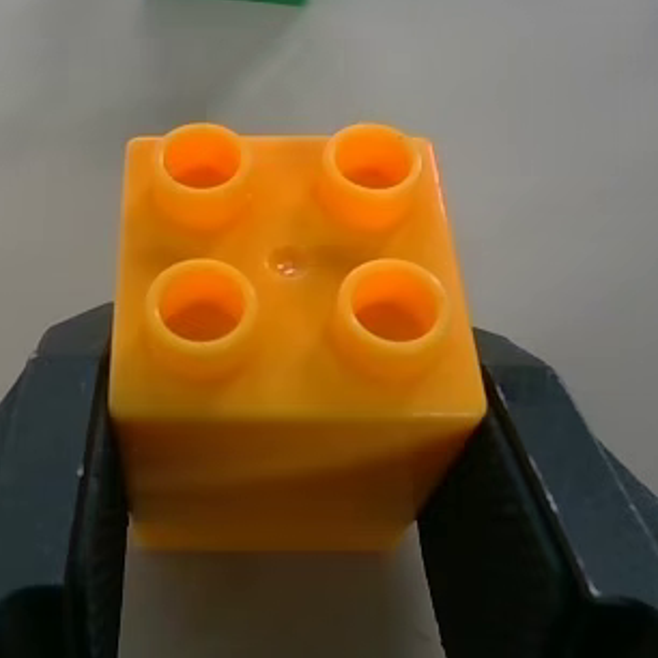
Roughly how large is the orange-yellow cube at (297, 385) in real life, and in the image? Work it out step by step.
Actual span ≈ 4.3 cm
Opposite edges: (297, 138), (297, 549)
Apparent span = 549 - 138 = 411 px
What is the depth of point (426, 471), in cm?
8.0
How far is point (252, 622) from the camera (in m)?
0.08
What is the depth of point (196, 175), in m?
0.09
